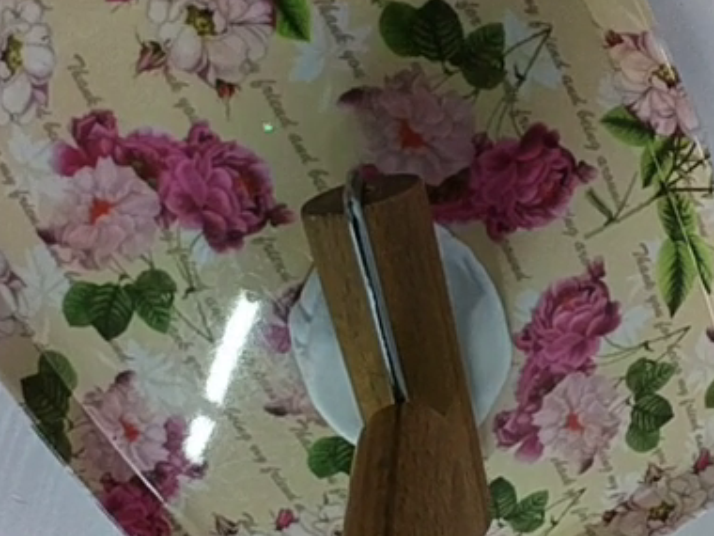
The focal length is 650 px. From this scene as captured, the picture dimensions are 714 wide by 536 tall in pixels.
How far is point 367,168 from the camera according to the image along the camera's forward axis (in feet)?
0.566

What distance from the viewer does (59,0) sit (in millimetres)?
155

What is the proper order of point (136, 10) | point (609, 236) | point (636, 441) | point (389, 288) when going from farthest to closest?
1. point (636, 441)
2. point (609, 236)
3. point (136, 10)
4. point (389, 288)

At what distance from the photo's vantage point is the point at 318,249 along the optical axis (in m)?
0.137

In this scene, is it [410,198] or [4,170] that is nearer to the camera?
[410,198]

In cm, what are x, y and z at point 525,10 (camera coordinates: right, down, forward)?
(4.4, -7.0, 16.3)

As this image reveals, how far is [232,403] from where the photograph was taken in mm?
190

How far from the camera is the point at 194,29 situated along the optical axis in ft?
0.524

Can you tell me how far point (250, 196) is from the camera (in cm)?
17.3

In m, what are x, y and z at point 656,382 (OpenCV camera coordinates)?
(0.099, 0.037, 0.197)

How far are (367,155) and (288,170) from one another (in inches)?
0.84

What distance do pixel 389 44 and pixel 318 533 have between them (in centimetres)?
15.5

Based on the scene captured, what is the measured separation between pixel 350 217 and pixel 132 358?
9.2cm

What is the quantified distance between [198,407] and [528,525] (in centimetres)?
12.1

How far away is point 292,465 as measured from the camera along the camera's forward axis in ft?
0.648

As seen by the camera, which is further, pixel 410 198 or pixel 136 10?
pixel 136 10

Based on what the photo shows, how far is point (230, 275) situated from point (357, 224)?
0.061 meters

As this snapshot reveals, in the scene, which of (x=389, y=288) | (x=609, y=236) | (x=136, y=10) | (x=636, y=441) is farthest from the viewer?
(x=636, y=441)

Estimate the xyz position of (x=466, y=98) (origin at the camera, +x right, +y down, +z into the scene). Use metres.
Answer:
(0.029, -0.046, 0.169)

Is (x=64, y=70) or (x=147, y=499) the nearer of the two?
(x=64, y=70)

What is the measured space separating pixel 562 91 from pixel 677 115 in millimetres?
37

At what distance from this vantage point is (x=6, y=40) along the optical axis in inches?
6.17

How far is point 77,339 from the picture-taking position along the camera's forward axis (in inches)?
7.15
